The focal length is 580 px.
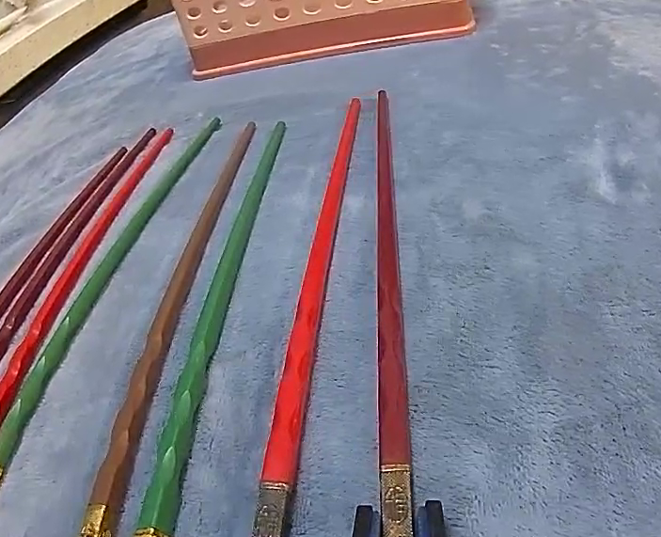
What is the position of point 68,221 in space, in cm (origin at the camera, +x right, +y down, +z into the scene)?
(-12.9, -2.8, 26.8)

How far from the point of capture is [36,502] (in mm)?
147

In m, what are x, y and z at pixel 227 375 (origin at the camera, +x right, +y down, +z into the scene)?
(-0.030, 0.030, 0.165)

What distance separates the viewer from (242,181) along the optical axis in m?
0.248

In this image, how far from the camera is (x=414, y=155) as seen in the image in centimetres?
23.2

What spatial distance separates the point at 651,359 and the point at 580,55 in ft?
0.706

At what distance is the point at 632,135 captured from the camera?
214mm

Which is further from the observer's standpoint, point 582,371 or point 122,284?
point 122,284

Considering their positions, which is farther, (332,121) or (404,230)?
(332,121)

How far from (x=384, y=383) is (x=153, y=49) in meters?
0.451

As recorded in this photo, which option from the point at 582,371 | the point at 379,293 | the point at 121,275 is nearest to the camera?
the point at 582,371

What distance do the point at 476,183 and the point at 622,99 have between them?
99 mm

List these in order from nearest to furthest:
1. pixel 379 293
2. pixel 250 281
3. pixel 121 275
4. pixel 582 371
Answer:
pixel 582 371
pixel 379 293
pixel 250 281
pixel 121 275

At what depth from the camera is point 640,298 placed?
0.149 m

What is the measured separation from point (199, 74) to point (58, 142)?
105 mm

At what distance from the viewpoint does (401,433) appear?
0.134 m

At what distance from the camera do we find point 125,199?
0.865ft

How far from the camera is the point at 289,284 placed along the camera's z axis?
0.189m

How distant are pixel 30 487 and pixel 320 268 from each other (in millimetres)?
114

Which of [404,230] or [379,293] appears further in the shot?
[404,230]

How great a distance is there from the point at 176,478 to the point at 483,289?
3.95 inches

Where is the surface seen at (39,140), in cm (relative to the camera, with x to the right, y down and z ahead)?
(-21.6, -10.3, 38.9)

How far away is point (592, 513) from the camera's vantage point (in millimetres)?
108
